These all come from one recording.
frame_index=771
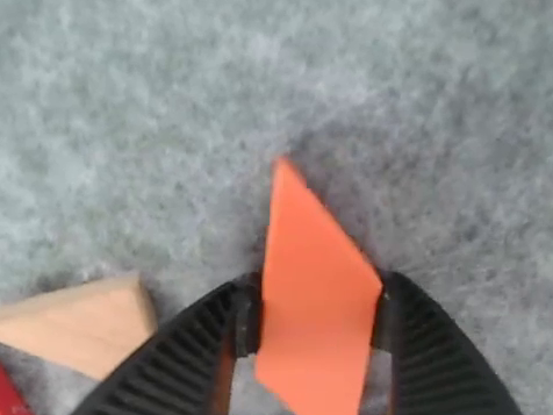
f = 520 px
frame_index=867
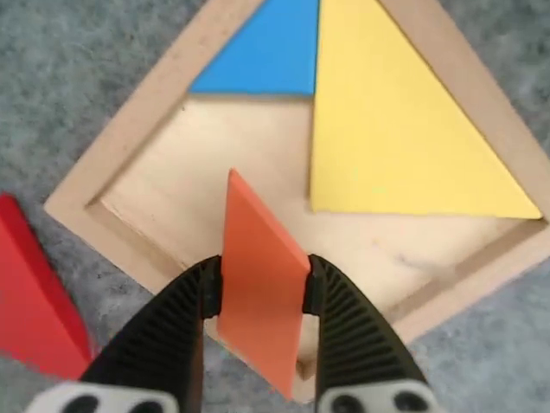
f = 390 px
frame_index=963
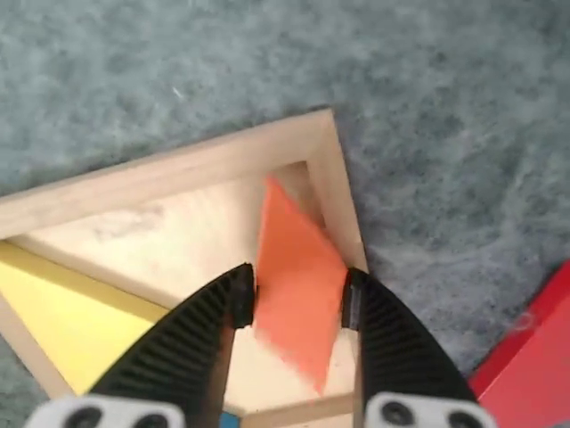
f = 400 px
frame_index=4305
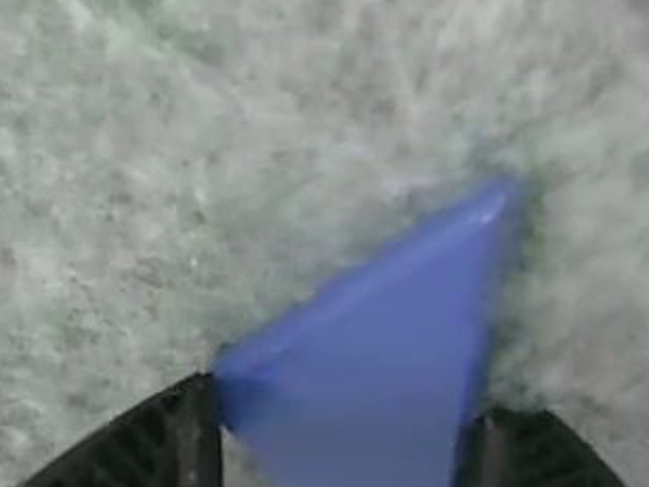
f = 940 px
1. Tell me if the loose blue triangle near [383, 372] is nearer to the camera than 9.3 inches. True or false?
true
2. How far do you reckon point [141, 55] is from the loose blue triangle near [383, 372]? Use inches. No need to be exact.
approximately 2 inches
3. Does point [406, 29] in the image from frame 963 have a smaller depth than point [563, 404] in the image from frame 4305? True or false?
true
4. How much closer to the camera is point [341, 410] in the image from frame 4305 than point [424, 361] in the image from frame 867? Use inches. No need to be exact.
2 inches
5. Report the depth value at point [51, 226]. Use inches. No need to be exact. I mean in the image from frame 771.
approximately 4 inches
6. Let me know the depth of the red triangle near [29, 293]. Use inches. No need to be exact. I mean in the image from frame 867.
approximately 6 inches
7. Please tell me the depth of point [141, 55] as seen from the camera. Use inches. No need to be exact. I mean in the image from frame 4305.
approximately 4 inches
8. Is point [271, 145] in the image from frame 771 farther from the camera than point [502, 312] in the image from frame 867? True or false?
false
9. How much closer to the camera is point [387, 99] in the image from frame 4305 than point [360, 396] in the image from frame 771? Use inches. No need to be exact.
1 inch
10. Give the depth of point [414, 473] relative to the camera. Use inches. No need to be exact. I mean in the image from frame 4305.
approximately 5 inches
